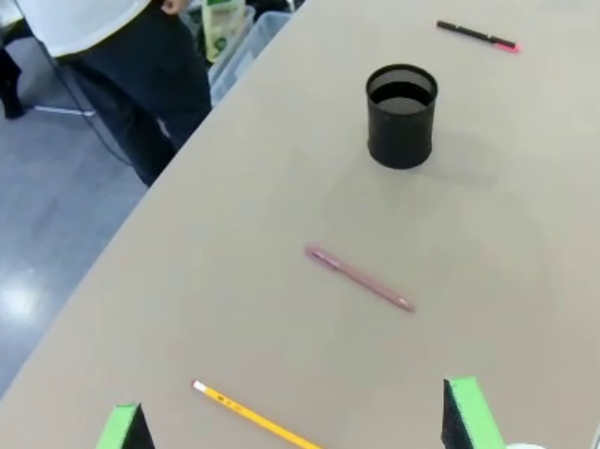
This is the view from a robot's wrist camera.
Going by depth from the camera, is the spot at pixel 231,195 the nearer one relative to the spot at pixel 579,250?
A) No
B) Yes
A) No
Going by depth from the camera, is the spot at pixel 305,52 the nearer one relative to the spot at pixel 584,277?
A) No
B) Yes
A) No
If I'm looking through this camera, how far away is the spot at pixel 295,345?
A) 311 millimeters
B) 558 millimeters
B) 558 millimeters
